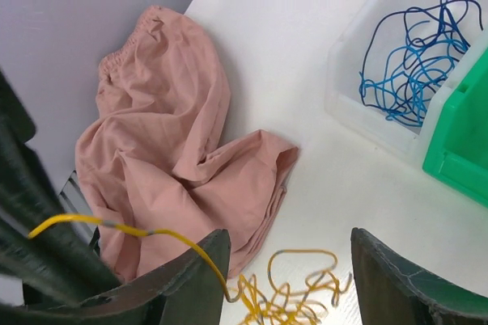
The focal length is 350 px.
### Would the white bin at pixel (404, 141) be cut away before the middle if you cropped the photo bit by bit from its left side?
no

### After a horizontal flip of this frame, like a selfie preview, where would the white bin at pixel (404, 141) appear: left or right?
left

